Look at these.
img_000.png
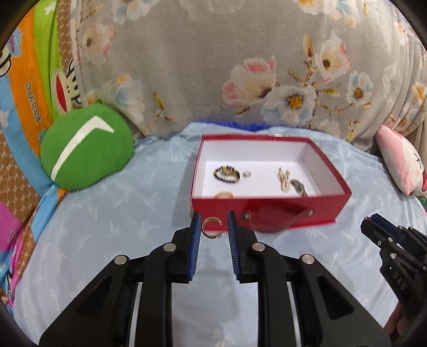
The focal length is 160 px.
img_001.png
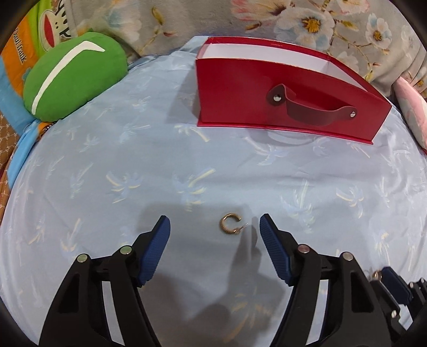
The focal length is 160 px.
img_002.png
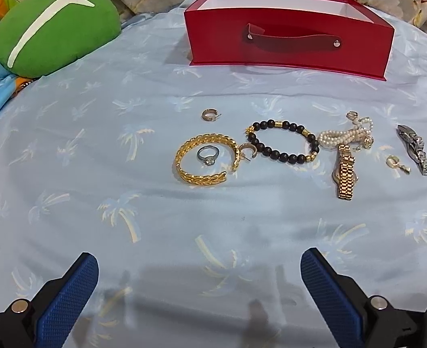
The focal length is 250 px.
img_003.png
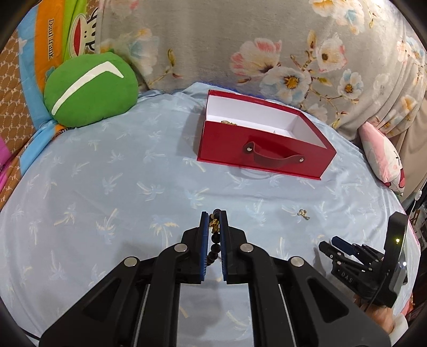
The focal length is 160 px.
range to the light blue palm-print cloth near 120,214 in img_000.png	33.4 cm
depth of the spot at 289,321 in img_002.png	13.0 cm
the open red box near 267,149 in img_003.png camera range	31.9 cm
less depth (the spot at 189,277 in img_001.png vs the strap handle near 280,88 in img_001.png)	the spot at 189,277 in img_001.png
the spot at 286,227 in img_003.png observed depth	25.0 cm
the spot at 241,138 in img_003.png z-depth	30.6 cm
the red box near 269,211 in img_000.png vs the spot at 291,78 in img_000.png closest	the red box near 269,211 in img_000.png
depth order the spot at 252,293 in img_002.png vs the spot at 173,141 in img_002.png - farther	the spot at 173,141 in img_002.png
